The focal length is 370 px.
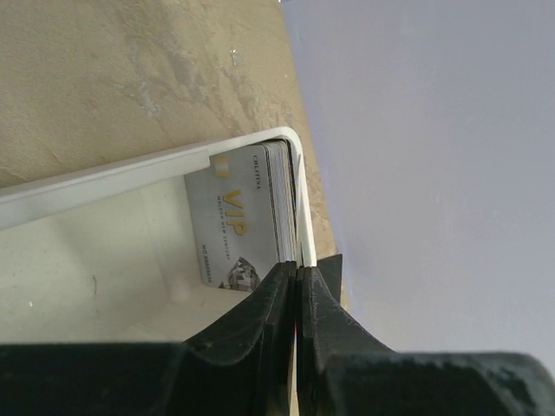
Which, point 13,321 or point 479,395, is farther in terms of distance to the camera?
point 13,321

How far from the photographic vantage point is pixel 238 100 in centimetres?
25.3

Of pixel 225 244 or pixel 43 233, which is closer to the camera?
pixel 43 233

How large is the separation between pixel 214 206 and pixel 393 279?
20.6 centimetres

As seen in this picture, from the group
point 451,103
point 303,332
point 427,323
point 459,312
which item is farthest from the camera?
point 427,323

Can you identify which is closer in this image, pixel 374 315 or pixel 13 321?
pixel 13 321

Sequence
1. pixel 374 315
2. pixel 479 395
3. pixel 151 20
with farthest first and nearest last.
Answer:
pixel 374 315 → pixel 151 20 → pixel 479 395

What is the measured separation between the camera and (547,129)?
220 mm

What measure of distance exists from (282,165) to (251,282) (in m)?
0.070

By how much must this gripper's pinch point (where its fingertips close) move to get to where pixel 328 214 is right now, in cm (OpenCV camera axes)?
(4.1, -1.9, 20.5)

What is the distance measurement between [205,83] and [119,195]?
0.084 metres

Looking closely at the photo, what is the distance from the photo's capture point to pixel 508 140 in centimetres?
23.6

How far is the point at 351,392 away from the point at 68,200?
4.98 inches

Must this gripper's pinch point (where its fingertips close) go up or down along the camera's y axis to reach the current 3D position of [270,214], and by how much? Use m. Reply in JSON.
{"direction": "up", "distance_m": 0.022}

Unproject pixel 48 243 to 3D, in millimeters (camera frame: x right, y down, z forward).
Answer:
(-101, 16, 176)

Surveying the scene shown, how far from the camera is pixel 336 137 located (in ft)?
1.028

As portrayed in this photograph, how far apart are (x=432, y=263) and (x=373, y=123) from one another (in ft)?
0.437

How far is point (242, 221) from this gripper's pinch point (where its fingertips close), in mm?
76

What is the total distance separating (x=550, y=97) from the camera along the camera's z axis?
21.2cm

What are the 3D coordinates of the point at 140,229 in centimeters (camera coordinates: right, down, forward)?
(-7.3, 1.2, 20.9)

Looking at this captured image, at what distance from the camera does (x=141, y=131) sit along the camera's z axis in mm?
203

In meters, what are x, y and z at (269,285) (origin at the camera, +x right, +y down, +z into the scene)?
(-0.002, 0.024, 0.115)

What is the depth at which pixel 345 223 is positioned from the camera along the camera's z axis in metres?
0.352

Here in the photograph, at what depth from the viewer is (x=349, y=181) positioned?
327mm

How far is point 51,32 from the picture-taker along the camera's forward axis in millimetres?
169

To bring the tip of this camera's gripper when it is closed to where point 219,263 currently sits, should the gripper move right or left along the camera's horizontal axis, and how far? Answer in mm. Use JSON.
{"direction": "left", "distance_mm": 43}

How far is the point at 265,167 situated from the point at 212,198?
3.9 cm
